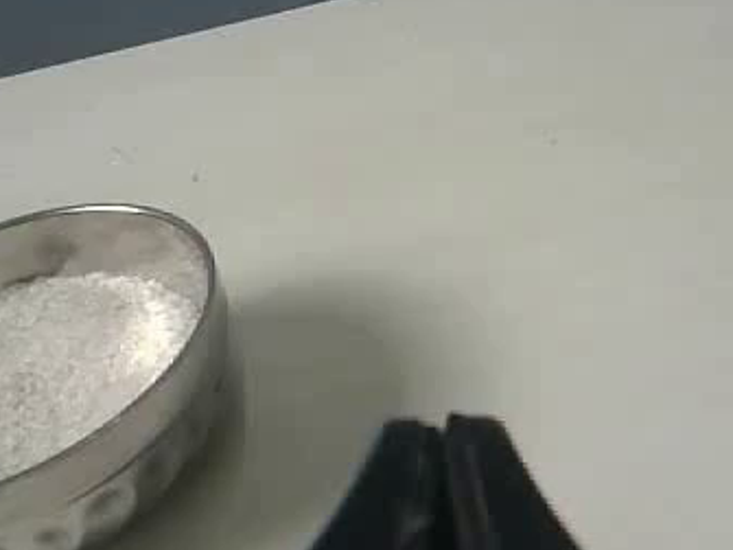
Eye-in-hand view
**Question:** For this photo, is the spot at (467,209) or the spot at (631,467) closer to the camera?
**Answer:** spot at (631,467)

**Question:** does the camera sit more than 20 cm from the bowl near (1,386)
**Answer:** yes

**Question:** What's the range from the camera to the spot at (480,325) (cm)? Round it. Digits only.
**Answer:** 41

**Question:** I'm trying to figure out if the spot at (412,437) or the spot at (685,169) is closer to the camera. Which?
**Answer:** spot at (412,437)

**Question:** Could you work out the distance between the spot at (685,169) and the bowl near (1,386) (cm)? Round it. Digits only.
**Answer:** 28

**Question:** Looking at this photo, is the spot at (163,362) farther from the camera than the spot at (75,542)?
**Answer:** yes

